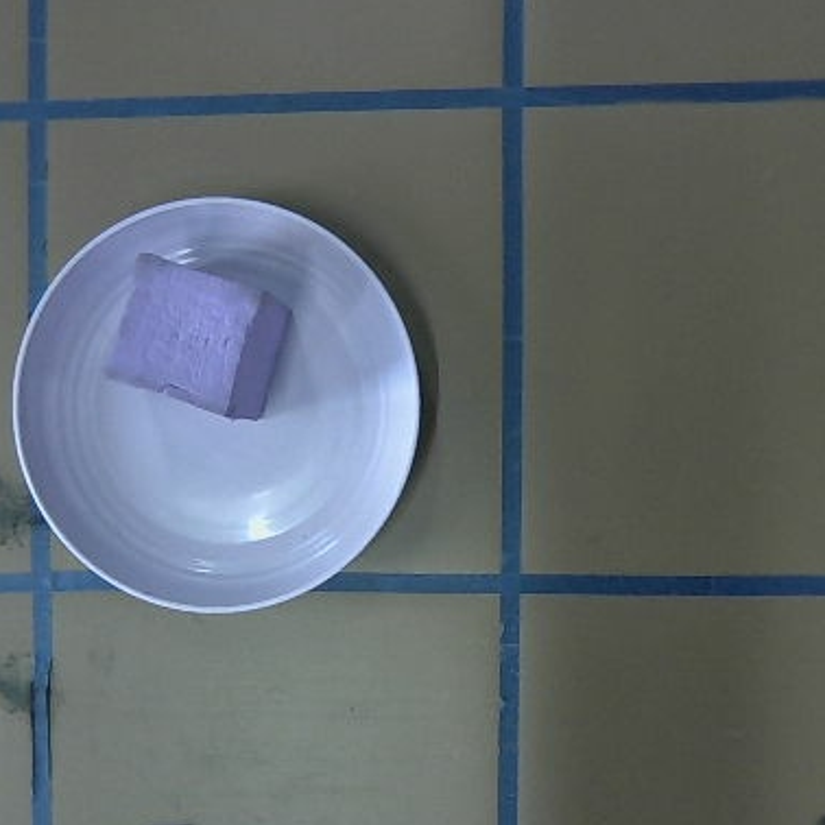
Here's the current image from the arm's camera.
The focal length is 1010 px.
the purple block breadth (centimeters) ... 7.1
